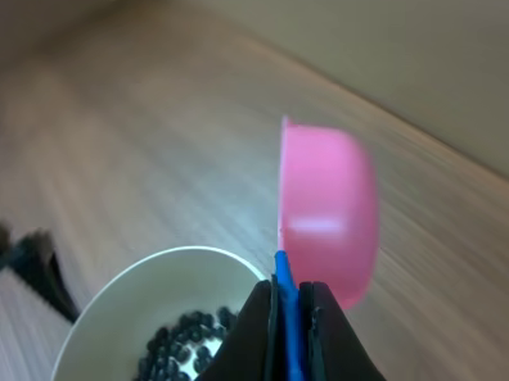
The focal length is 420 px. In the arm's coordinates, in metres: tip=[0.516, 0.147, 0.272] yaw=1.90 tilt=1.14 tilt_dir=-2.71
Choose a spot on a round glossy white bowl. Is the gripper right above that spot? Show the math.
Round glossy white bowl: at (188, 279)
Going straight down, the gripper lands at: (293, 302)
Error right in the image ~ -0.137 m
Error up in the image ~ 0.102 m
Image right, in the arm's axes = (cos(yaw), sin(yaw)) = (cos(1.90), sin(1.90)) = (-0.323, 0.946)
Image up, in the arm's axes = (-sin(yaw), cos(yaw)) = (-0.946, -0.323)
Move = error right * image right + error up * image up = -0.137 * (-0.323, 0.946) + 0.102 * (-0.946, -0.323) = (-0.052, -0.163) m
Target = tip + move = (0.516, 0.147) + (-0.052, -0.163) = (0.464, -0.016) m
Length of the move = sqrt((-0.052)**2 + (-0.163)**2) = 0.171 m
Lined up (within 0.02 m)? 0.171 >= 0.02, so no
